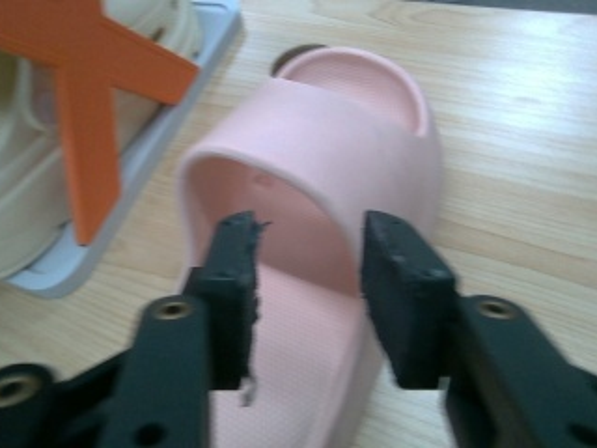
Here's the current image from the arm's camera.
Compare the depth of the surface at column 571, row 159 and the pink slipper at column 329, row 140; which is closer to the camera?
The pink slipper at column 329, row 140.
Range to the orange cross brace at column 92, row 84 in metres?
0.193m.
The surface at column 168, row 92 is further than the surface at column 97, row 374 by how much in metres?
0.189m.
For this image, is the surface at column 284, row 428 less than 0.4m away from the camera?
Yes.
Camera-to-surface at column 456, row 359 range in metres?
0.072m.
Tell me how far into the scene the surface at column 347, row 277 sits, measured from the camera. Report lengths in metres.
0.193m.
